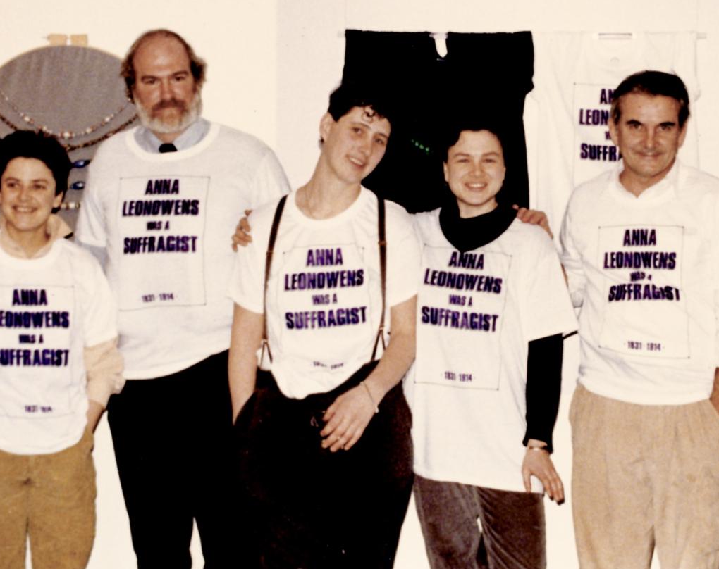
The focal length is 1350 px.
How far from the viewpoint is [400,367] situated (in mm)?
3304

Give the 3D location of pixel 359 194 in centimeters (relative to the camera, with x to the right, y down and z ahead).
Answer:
(0, -22, 337)

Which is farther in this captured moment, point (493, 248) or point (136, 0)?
point (136, 0)

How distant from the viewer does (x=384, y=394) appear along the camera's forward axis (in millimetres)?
3286

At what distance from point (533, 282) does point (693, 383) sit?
474 millimetres

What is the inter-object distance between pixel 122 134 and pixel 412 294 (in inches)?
38.8

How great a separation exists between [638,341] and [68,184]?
1663 mm

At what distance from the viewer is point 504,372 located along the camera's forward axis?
3378 millimetres

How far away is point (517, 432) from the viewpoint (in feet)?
11.1

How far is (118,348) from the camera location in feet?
11.8

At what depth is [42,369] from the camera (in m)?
3.47

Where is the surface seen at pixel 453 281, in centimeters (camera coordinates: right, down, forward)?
(24, -1, 343)

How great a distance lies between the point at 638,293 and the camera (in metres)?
3.36

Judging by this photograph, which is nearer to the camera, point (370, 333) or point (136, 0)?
point (370, 333)

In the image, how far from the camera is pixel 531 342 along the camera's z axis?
3.34 m

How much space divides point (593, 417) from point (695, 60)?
3.82ft

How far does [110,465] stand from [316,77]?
1296 millimetres

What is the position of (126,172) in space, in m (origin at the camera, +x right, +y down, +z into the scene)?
(-0.61, -0.29, 3.69)

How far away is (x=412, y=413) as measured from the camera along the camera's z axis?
3.48 meters

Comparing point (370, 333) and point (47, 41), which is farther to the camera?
point (47, 41)

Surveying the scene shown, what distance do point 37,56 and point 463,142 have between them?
1427mm
